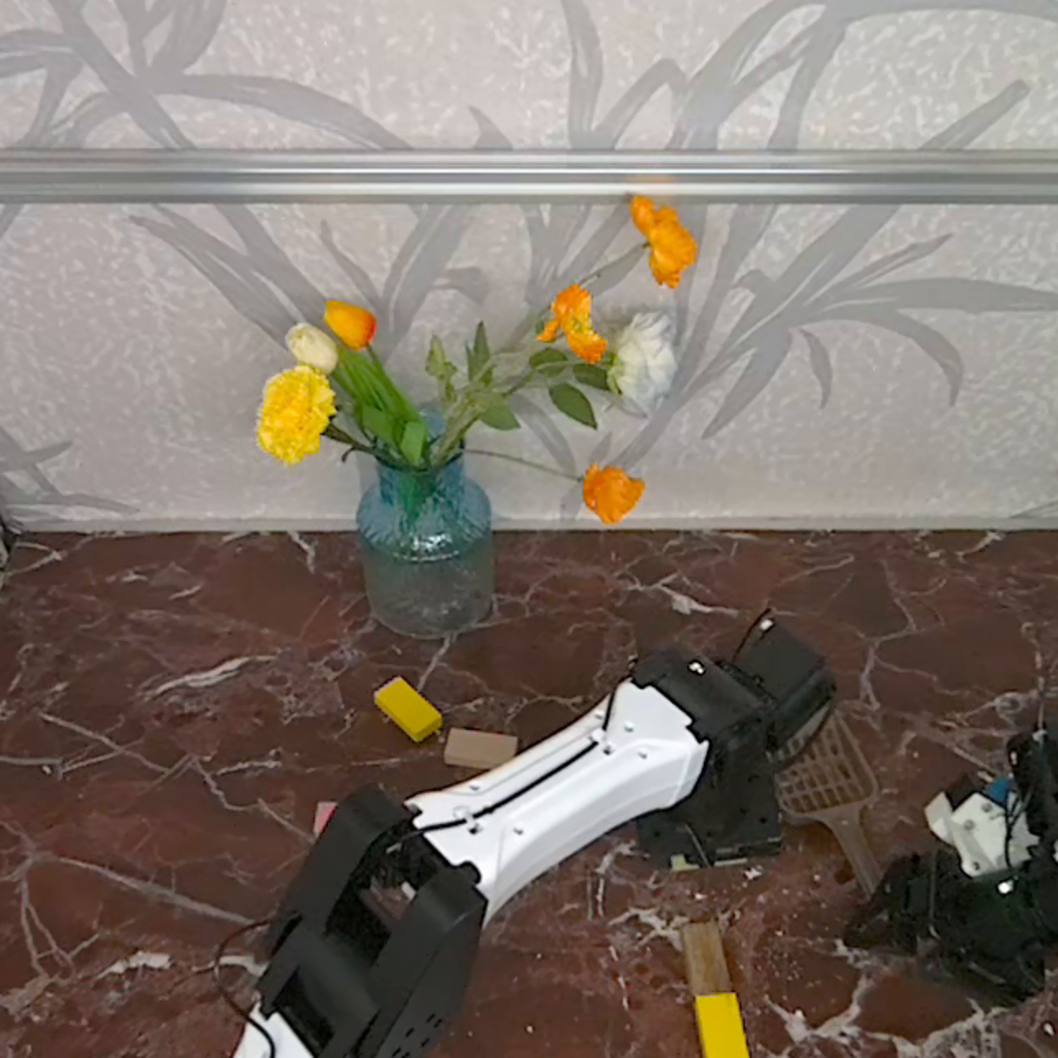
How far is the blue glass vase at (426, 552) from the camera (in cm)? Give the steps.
Actual span ≈ 12.3 cm
Endpoints: (356, 552), (495, 552)
Span in pixels = 495 - 356 = 139 px
Focal length ≈ 1210 px
Depth = focal length * actual span / span in pixels = 1210 * 12.3 / 139 = 107.1 cm
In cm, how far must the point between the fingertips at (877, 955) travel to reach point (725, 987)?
11.6
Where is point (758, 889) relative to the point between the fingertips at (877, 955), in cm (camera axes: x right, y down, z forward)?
-6.3, -2.4, 11.2
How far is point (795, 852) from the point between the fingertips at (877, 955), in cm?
14.2
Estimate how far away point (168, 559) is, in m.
1.213
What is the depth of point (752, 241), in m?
1.036
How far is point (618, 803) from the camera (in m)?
0.660
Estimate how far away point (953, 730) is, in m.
1.079
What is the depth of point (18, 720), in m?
1.093
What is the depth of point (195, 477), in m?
1.226
